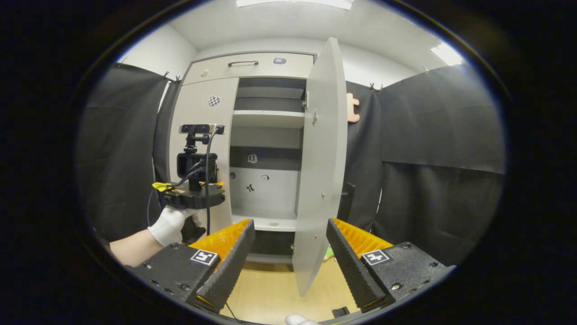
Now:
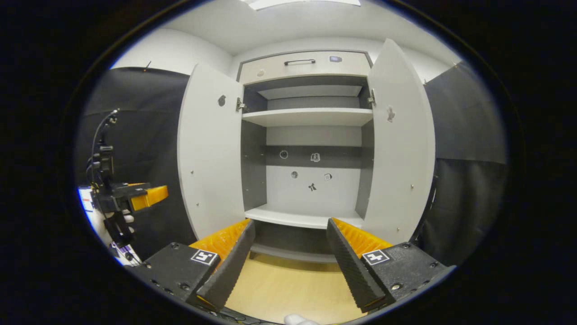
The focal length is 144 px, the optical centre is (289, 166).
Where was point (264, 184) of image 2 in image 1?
hidden
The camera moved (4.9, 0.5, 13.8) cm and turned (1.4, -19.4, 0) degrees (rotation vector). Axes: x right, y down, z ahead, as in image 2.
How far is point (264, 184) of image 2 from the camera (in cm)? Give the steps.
Match in image 1: hidden, so can't triangulate
Estimated depth ~ 75.6 cm
